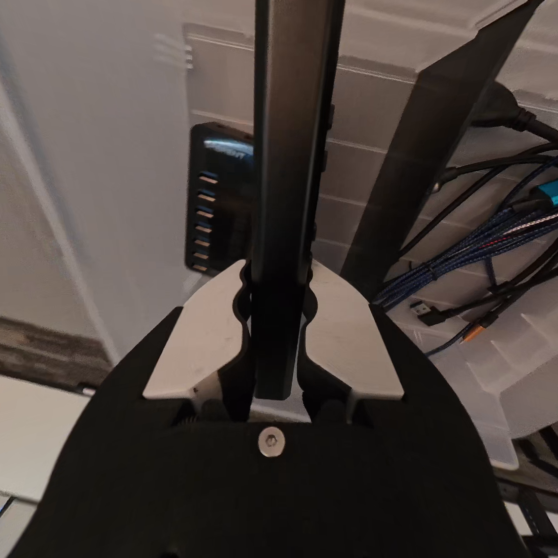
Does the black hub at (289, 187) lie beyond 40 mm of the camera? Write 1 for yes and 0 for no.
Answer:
1
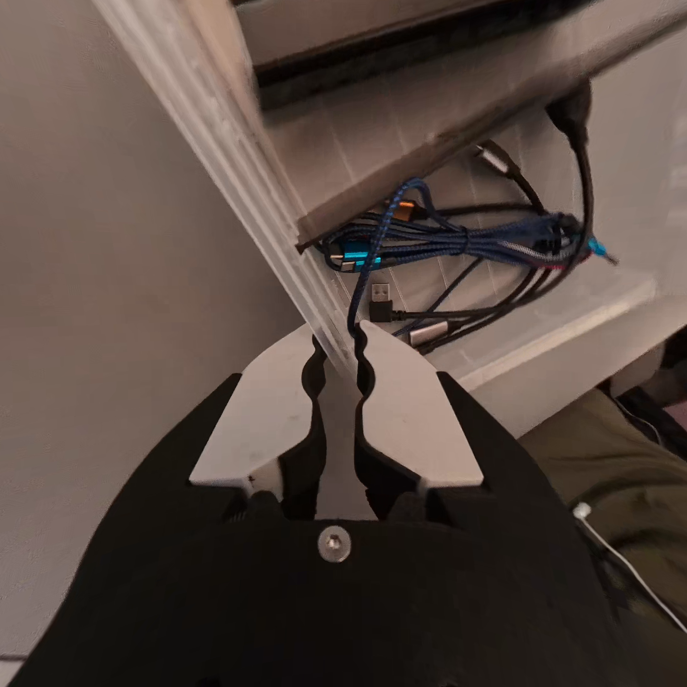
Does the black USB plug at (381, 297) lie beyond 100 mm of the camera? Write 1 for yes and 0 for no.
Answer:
1
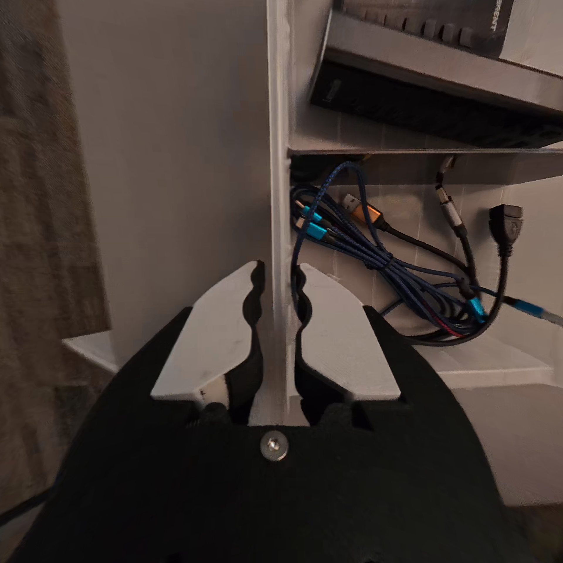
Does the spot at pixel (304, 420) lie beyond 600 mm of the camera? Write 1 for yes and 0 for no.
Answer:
0
